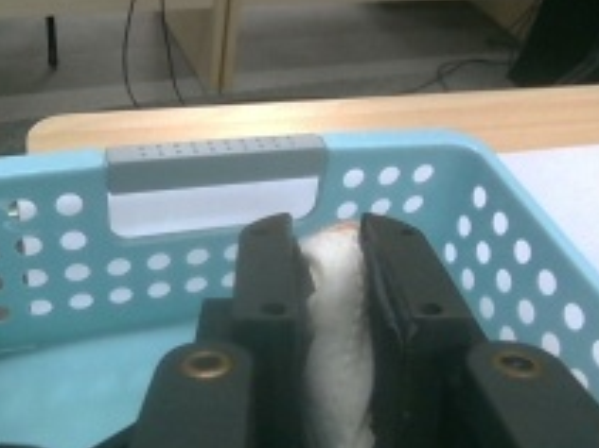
[request] Quick check: how far is pixel (160,86) from pixel (89,299)? Answer in mm. Tell me briefly.
[reply] Close to 1395 mm.
[request] Quick check: how far is pixel (151,89) from pixel (308,114)? Answer in mm. Tell me briefly.
[reply] Close to 1197 mm.
[request] Quick check: how far is pixel (7,38) from pixel (418,137)? Answer in mm. Tell me briefly.
[reply] Close to 1641 mm.
[request] Say the depth of pixel (537,194). Answer in mm. Tell me briefly.
[reply] About 374 mm.
